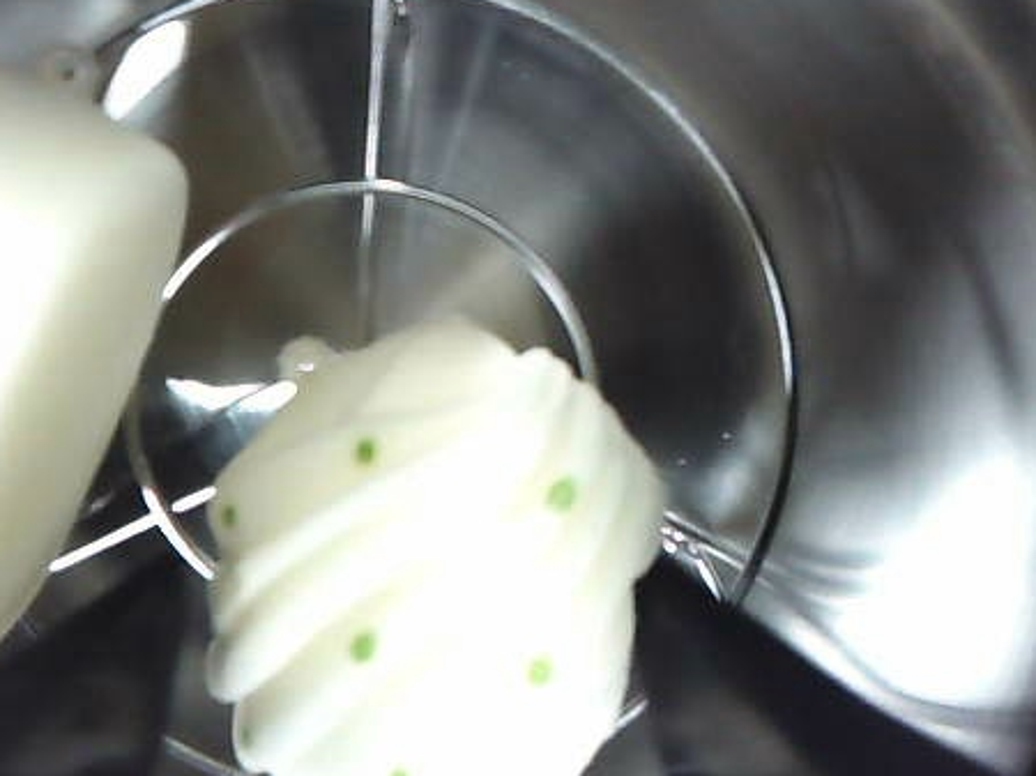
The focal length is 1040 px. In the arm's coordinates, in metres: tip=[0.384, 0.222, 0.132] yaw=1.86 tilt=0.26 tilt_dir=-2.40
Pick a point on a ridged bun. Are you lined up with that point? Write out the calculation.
Ridged bun: pixel (433, 581)
Spot straight below the gripper: (413, 585)
Gap right in the picture ~ 0.004 m
Gap up in the picture ~ 0.009 m
Picture right, in the arm's axes = (cos(yaw), sin(yaw)) = (cos(1.86), sin(1.86)) = (-0.285, 0.958)
Picture up, in the arm's axes = (-sin(yaw), cos(yaw)) = (-0.958, -0.285)
Move = gap right * picture right + gap up * picture up = 0.004 * (-0.285, 0.958) + 0.009 * (-0.958, -0.285) = (-0.010, 0.001) m
Goal = tip + move = (0.384, 0.222) + (-0.010, 0.001) = (0.374, 0.223) m
Length of the move = sqrt((-0.010)**2 + 0.001**2) = 0.010 m
Lined up (within 0.02 m)? 0.010 < 0.02, so yes
